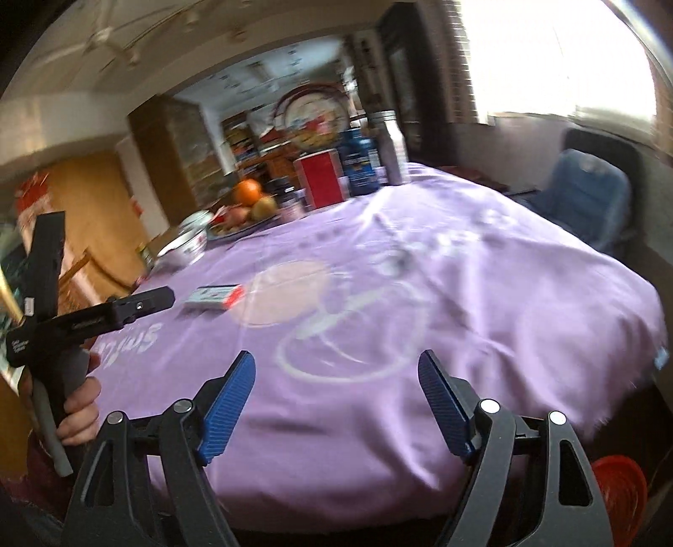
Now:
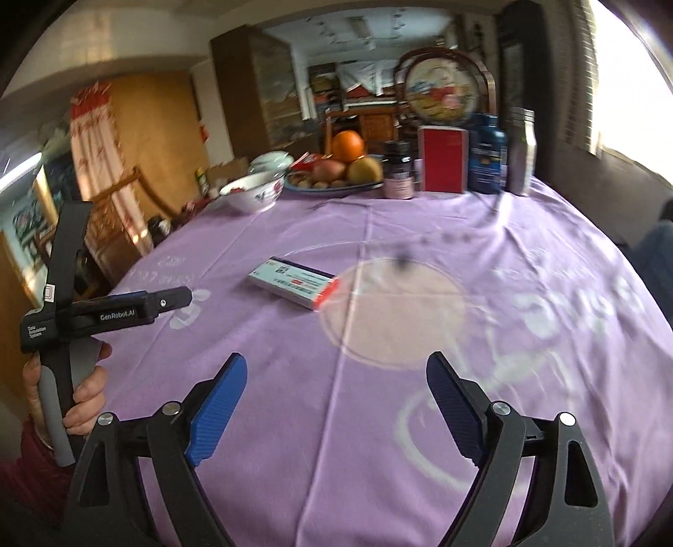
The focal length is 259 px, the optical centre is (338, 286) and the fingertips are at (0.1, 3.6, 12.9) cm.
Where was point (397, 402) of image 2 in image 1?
[276, 342]
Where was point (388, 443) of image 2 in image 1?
[271, 366]
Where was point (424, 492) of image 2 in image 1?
[293, 387]
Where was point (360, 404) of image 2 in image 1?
[253, 351]
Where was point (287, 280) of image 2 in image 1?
[208, 296]
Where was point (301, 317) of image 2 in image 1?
[219, 317]
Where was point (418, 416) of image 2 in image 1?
[291, 347]
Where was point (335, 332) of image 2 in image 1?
[239, 317]
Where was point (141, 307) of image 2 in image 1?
[110, 312]
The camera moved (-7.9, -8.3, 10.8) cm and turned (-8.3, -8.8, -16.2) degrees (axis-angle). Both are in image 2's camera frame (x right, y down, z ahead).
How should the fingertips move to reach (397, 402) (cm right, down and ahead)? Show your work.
Match in image 1: (276, 342)
Lens distortion: too large to triangulate
Depth by eye ≈ 18.0 cm
Right of the camera ≈ 4.5 cm
Down from the camera ≈ 8.8 cm
Offset = (right, down, depth) − fingertips = (4.5, 8.8, 18.0) − (0.1, 3.6, 12.9) = (4.4, 5.2, 5.1) cm
Is that point where the fingertips would close? no
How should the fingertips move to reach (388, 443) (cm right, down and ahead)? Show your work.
Match in image 1: (271, 366)
Lens distortion: too large to triangulate
Depth by eye ≈ 15.5 cm
Right of the camera ≈ 3.5 cm
Down from the camera ≈ 11.0 cm
Offset = (right, down, depth) − fingertips = (3.5, 11.0, 15.5) − (0.1, 3.6, 12.9) = (3.4, 7.4, 2.6) cm
Is that point where the fingertips would close? no
